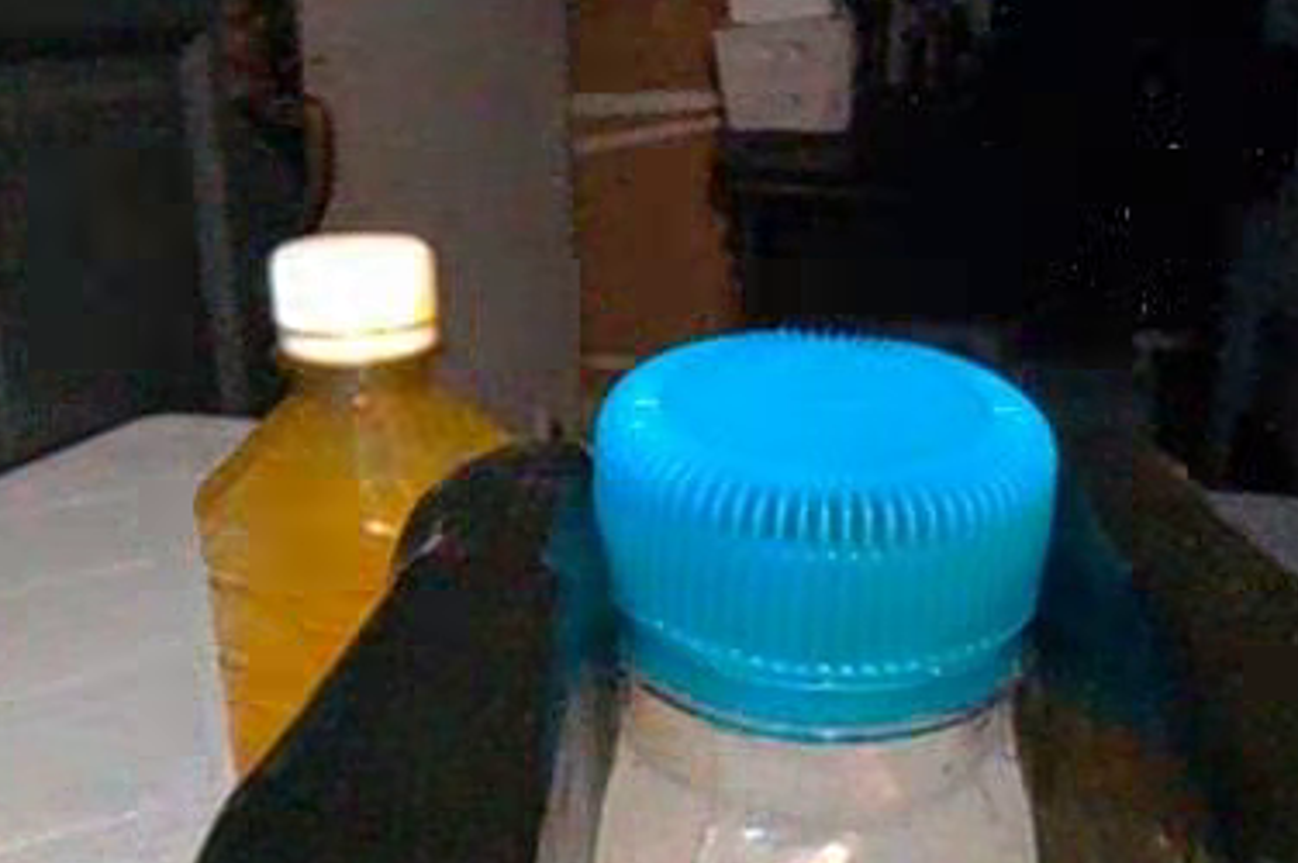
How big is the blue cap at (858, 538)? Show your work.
Actual size ≈ 2.6 cm
Endpoints: (601, 523), (1042, 549)
Size in the image = √((1042 − 601)² + (549 − 523)²) = 442 px
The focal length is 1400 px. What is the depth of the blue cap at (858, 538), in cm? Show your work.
Distance = focal length × actual size ÷ size in the image = 1400 × 2.6 ÷ 442 = 8.2 cm
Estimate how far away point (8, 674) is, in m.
0.548
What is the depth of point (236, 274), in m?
1.014
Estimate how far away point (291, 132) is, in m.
1.083
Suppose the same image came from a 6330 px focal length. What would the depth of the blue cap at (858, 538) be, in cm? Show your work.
Distance = focal length × actual size ÷ size in the image = 6330 × 2.6 ÷ 442 = 37.2 cm
